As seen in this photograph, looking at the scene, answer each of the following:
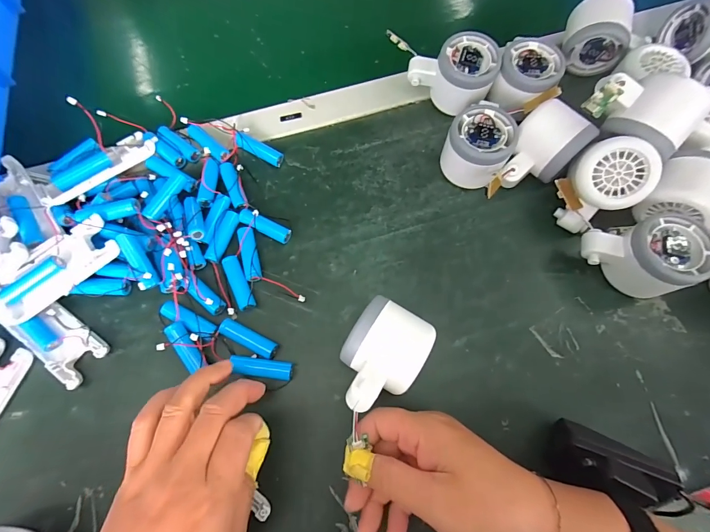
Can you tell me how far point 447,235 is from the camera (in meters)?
0.329

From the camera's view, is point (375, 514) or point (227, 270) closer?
point (375, 514)

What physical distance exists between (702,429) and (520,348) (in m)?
0.145

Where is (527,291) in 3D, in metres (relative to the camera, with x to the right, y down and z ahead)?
(0.154, 0.022, 0.309)

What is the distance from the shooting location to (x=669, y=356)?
28.6cm

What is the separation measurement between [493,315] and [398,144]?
0.196 m

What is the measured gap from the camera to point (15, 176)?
31.4 cm

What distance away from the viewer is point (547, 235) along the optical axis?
0.331 meters

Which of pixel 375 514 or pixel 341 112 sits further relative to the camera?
pixel 341 112

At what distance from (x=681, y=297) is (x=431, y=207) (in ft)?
0.740

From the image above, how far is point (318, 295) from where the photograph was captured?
31.3cm

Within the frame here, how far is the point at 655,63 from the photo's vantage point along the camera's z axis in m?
0.324

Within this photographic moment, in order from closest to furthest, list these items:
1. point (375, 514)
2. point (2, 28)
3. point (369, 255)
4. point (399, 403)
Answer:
point (375, 514)
point (399, 403)
point (369, 255)
point (2, 28)

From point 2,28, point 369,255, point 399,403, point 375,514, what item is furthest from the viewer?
point 2,28

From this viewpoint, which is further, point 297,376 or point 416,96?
point 416,96

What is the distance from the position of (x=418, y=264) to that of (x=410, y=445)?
15.3 cm

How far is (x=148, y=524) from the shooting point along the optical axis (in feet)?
0.594

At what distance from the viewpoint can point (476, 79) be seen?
32.8 cm

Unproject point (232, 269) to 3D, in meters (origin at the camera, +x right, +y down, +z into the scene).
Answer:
(-0.109, 0.003, 0.308)

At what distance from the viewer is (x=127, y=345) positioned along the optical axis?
30.2 cm

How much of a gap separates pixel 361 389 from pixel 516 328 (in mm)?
155

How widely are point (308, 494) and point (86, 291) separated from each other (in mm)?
245

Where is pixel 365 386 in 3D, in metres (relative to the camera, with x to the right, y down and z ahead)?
(0.007, 0.080, 0.230)
